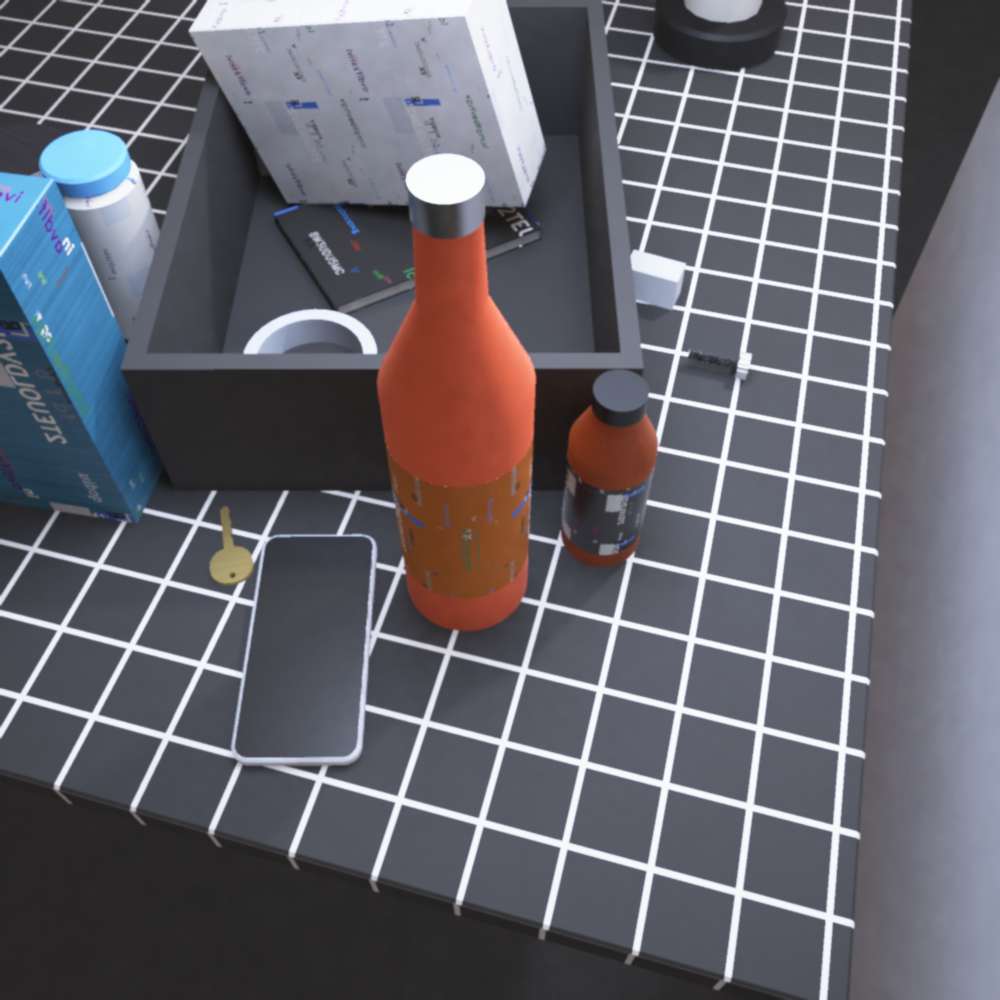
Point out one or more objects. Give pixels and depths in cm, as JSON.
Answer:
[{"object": "jar", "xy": [106, 214], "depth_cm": 65.1}]

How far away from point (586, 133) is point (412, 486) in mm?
435

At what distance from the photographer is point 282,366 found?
0.573 meters

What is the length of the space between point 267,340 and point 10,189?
0.765 feet

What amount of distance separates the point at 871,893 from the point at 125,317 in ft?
2.695

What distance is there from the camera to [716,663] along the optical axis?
0.597 m

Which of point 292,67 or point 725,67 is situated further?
point 725,67

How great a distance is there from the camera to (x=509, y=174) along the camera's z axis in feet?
2.373

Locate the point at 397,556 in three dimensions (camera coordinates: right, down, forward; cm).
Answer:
(-6.6, 3.6, 64.0)

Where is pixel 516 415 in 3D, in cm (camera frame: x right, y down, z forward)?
(0.8, -3.9, 46.4)

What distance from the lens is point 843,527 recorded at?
2.140 feet

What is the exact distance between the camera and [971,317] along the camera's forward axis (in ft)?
3.357

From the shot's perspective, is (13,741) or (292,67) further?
(292,67)

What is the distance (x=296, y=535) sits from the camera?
2.101 ft

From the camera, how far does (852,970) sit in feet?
3.074

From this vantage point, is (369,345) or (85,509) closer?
(85,509)

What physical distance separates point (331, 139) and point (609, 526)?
37.3 centimetres

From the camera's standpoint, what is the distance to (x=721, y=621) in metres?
0.613
